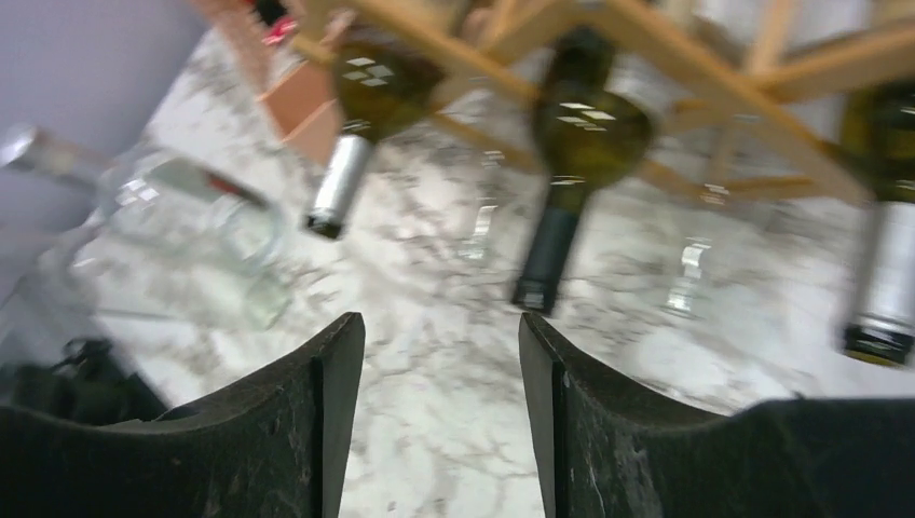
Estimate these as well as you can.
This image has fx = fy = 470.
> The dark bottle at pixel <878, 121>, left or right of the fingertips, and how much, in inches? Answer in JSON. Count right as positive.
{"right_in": 7.8}
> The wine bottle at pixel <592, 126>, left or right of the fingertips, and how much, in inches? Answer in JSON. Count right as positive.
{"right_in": 2.9}
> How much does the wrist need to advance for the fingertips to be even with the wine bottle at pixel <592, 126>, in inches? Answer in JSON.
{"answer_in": 5.1}
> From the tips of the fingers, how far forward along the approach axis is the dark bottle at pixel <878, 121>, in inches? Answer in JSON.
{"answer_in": 4.1}
